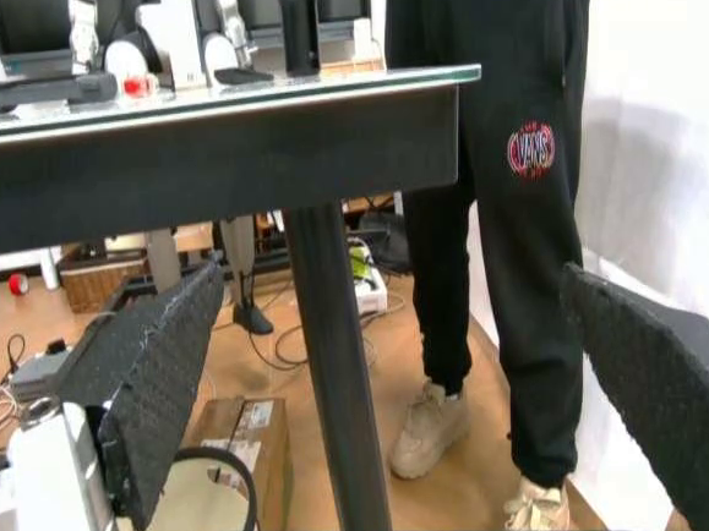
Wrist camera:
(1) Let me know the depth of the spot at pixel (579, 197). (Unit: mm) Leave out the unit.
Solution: 948
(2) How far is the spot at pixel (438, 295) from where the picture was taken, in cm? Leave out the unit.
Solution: 100.9
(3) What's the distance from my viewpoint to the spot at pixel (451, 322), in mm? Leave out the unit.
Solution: 1038
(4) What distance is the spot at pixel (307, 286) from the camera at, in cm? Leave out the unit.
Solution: 30.4
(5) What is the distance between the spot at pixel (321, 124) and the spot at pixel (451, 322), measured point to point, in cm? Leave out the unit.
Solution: 89.1
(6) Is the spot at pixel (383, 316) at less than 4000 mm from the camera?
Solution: Yes.
